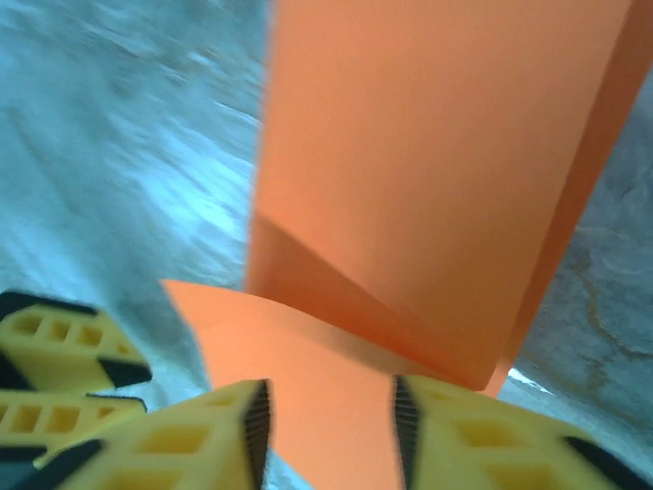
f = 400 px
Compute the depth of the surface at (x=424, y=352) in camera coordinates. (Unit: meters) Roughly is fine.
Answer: Depth: 0.11 meters.
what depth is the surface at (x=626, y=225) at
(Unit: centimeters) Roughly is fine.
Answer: The depth is 8 centimeters.
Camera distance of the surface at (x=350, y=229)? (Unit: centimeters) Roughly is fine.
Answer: About 12 centimeters from the camera.
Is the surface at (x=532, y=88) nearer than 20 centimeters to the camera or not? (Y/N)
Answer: Y
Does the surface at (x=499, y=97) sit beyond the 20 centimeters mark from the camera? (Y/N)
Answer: N
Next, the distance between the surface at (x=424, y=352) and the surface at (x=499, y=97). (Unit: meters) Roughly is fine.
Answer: They're about 0.07 meters apart.
